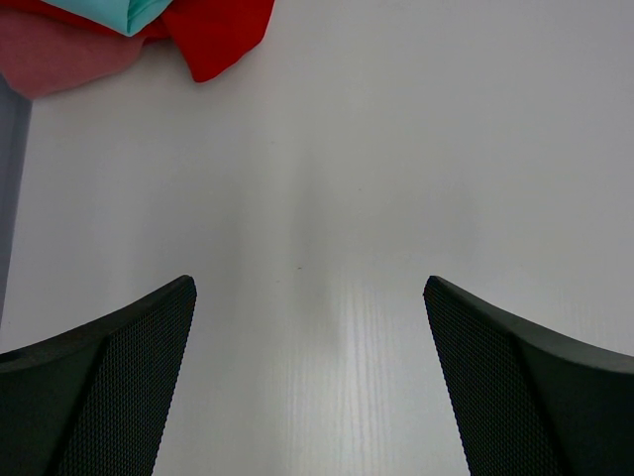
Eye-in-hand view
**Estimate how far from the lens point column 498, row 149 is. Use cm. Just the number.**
34.3

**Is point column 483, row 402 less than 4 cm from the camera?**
no

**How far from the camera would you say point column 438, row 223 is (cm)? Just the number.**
32.9

